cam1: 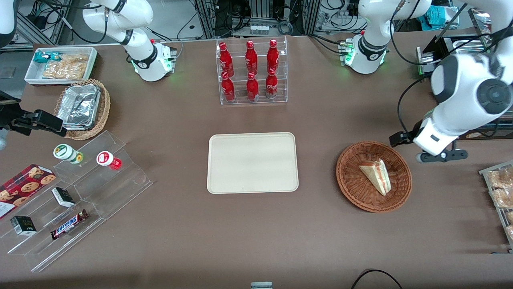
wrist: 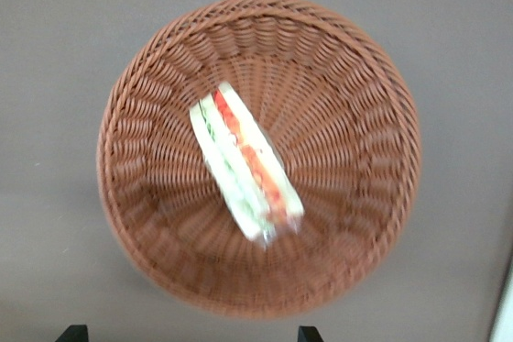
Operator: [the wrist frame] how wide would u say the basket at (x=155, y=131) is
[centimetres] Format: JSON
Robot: {"result_cm": 28.7}
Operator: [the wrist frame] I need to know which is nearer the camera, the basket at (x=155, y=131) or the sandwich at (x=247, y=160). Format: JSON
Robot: {"result": "sandwich"}
